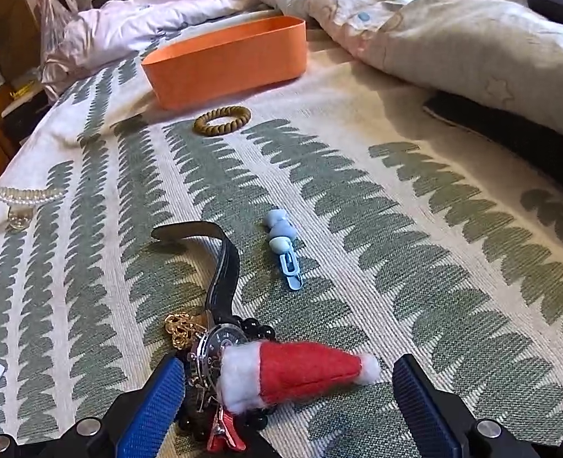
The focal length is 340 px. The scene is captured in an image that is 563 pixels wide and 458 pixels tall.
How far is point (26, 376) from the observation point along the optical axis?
0.18 m

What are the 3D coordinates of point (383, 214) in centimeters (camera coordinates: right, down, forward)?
(6.2, -1.0, 20.2)

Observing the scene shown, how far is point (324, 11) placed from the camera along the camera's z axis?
1.460 ft

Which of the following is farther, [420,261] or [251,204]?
[251,204]

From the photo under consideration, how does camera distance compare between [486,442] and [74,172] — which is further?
[74,172]

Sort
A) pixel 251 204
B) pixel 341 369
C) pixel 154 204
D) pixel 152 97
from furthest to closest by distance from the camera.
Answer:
pixel 152 97 > pixel 154 204 > pixel 251 204 > pixel 341 369

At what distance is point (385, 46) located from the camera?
320 millimetres

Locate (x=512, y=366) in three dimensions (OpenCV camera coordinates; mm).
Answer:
(105, 59, 119)

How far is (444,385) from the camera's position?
0.12m

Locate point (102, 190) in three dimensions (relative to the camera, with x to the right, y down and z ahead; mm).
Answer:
(-182, -44, 316)

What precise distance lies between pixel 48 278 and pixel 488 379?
0.32 meters

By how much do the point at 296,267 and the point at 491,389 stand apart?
11.4cm

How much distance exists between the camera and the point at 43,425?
15.3 cm

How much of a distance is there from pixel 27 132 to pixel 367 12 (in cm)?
166.7

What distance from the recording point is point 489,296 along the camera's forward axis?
14.8cm

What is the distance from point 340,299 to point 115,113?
0.50 m

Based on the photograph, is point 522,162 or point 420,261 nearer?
point 420,261

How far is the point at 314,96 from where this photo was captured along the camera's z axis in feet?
1.11

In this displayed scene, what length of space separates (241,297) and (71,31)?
1.06 metres

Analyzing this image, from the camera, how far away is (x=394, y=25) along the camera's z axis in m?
0.31

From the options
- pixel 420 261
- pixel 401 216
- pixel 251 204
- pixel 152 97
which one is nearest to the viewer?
pixel 420 261

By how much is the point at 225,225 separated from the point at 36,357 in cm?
17.5

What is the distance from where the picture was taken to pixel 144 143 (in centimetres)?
35.1
